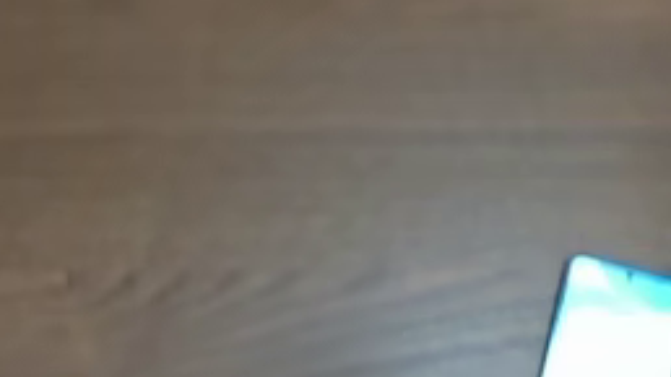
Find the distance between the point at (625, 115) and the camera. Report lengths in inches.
About 21.1 inches.
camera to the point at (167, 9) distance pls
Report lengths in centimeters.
About 56.5 centimeters.
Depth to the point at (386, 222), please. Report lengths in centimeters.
About 51.2 centimeters.
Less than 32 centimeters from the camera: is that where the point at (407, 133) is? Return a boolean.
False
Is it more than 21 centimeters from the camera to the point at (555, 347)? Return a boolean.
True
